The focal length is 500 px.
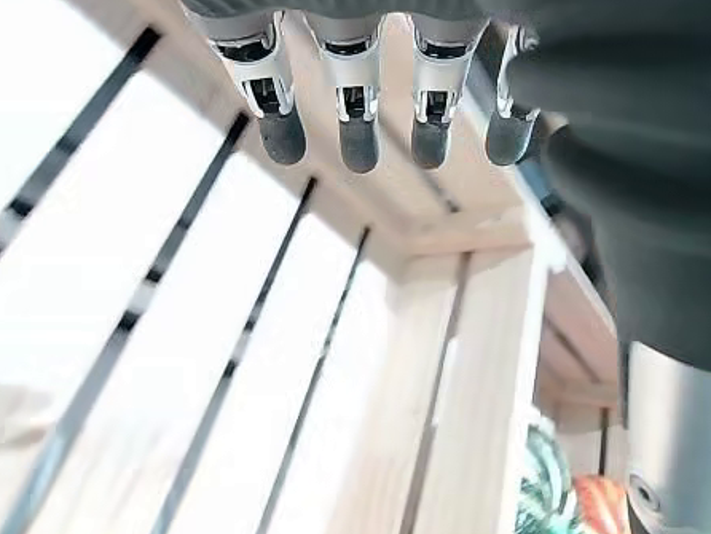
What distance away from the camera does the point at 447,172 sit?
425mm

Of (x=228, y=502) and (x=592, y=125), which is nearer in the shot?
(x=592, y=125)

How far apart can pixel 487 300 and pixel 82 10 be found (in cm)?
35.9

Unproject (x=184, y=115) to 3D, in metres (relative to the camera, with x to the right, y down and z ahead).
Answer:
(-0.115, -0.103, 0.352)

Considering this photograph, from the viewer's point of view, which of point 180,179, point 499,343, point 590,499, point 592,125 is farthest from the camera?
point 590,499

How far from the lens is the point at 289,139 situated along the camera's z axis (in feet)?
0.504

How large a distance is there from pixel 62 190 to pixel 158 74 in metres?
0.103

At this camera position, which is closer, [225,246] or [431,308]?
[225,246]

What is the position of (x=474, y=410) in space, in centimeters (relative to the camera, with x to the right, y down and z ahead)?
(9.5, 11.5, 39.0)

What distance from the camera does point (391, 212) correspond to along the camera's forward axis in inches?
18.91

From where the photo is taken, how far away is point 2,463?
26.8 centimetres

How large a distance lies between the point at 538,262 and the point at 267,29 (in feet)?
1.269

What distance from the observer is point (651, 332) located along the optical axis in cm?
8.0

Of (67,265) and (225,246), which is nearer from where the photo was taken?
(67,265)

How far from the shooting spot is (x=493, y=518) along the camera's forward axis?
0.338m

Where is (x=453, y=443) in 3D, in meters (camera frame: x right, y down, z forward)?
(0.078, 0.139, 0.386)

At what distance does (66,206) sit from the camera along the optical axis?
29.5cm

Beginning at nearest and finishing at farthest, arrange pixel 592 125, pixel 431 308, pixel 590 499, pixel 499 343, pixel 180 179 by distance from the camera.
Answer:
pixel 592 125 → pixel 180 179 → pixel 499 343 → pixel 431 308 → pixel 590 499

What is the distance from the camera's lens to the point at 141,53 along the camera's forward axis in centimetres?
33.6

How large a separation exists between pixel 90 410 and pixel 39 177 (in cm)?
13.1

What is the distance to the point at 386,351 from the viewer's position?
0.475m

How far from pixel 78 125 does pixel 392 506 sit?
0.336m
